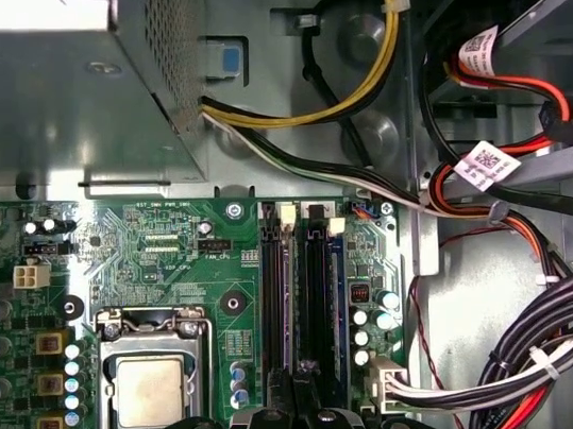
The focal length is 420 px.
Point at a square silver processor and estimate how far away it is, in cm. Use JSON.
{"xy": [150, 381], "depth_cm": 18.9}
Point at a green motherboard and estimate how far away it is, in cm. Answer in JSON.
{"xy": [50, 295], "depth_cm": 19.4}
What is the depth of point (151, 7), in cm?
8.3
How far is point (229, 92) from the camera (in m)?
0.215
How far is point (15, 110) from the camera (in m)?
0.093
